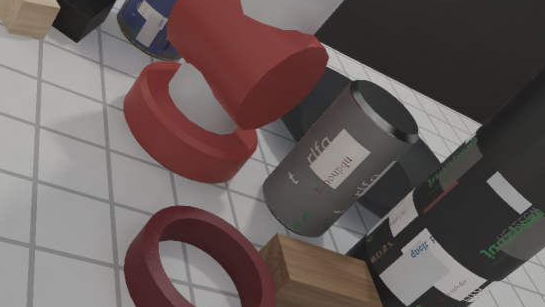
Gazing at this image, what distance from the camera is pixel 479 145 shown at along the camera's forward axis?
0.45m

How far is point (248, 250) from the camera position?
0.44m

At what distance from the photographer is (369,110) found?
476 millimetres

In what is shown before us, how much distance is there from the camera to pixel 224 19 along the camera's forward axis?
0.45m

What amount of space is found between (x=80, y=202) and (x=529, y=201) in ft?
0.93

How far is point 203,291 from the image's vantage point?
42.0 centimetres

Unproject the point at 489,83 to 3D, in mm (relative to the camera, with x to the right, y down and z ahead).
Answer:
(415, -134, 1296)

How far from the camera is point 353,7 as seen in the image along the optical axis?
3.610 feet

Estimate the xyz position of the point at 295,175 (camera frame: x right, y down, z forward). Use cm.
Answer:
(1.8, 1.7, 51.4)

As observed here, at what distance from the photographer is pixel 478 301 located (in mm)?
646

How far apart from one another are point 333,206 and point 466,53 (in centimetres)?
80.8

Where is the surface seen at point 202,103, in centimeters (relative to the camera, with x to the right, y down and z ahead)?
(-5.2, -3.7, 48.0)

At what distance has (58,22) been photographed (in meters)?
0.53

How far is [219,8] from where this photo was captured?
45.5 cm
